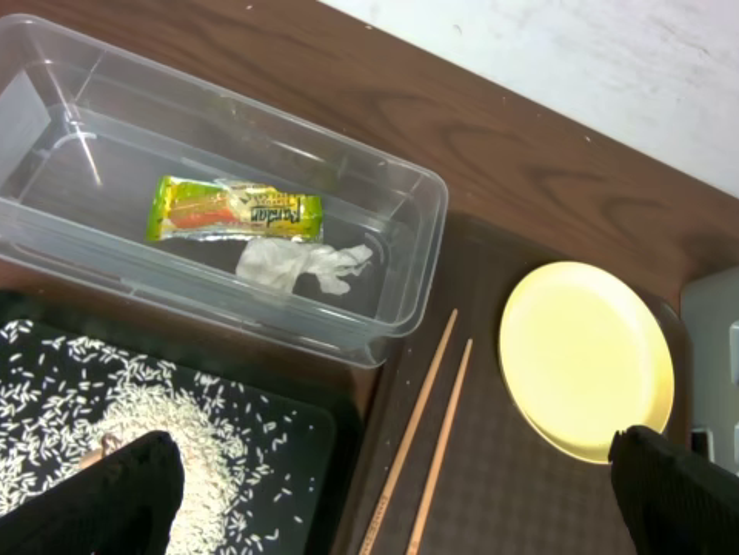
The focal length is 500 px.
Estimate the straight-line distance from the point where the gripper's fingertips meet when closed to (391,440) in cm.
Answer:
31.4

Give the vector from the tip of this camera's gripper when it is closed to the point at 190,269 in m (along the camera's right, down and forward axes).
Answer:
(-0.115, -0.039, 0.222)

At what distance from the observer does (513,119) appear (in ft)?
1.839

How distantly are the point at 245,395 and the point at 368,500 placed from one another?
121 millimetres

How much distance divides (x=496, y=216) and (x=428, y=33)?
8.67 inches

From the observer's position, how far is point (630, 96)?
0.537 metres

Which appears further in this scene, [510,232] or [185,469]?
[510,232]

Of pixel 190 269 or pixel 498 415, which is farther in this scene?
pixel 498 415

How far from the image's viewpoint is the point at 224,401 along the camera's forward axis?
375mm

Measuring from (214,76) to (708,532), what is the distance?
51.0 cm

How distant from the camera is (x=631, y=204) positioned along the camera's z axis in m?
0.561

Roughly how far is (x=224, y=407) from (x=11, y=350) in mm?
148

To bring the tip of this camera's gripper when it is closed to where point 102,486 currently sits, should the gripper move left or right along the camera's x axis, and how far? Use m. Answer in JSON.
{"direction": "left", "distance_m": 0.047}

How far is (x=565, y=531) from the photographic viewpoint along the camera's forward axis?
15.90 inches

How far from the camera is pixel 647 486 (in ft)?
0.287

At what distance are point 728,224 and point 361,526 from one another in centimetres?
56.2

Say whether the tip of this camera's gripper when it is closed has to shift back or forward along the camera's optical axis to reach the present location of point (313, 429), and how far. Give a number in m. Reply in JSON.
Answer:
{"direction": "forward", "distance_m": 0.289}

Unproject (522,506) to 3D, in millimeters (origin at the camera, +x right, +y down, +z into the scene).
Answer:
(125, 187, 402)

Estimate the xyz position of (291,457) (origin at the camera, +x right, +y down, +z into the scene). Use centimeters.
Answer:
(-5.7, 13.3, 37.3)

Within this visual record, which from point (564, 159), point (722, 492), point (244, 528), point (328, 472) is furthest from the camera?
point (564, 159)

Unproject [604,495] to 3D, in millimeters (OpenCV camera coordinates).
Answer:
(205, 190, 424)

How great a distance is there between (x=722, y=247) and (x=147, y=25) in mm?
675

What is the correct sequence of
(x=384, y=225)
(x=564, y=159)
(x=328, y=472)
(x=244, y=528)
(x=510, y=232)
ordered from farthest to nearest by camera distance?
(x=564, y=159)
(x=510, y=232)
(x=384, y=225)
(x=328, y=472)
(x=244, y=528)

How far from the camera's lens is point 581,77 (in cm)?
53.6

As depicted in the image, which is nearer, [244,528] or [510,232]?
[244,528]

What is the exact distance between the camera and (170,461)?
0.097 metres

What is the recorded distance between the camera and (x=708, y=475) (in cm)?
7.3
